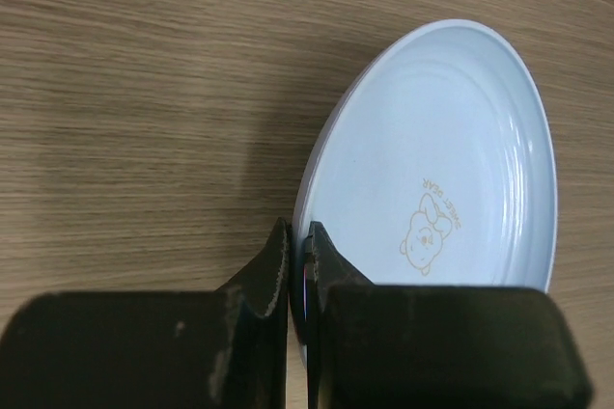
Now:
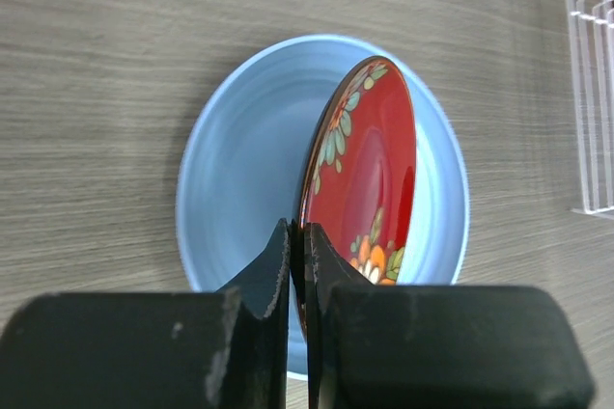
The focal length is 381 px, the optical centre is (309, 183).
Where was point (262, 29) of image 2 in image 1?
[327, 3]
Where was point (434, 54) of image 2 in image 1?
[523, 43]
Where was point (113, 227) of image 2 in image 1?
[148, 214]
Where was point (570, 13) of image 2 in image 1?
out of view
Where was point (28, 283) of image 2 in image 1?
[55, 268]
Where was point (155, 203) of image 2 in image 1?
[196, 191]
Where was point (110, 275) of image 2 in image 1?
[141, 267]
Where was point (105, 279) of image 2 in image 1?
[136, 271]
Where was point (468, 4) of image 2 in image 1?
out of view
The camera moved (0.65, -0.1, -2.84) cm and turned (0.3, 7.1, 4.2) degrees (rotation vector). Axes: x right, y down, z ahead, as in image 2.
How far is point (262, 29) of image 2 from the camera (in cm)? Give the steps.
Match in image 1: (327, 3)
Lens distortion: small
Corrected for the turn = (327, 3) rotated by (-0.3, -7.1, -4.2) degrees = (267, 6)
Shift in y = 6 − 29 = -23 px
Pixels from centre = 6 − 183 = -177 px
Depth = (focal length × move down − pixels from centre × move ahead) ÷ shift = (381 × (-0.1) − (-177) × (-2.84)) ÷ (-23) = (-38.1 − 502.68) ÷ (-23) = -540.78 ÷ (-23) = 23.5 cm
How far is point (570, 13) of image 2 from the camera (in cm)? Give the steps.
Match in image 1: out of view, so can't triangulate
Depth ≈ 40.2 cm
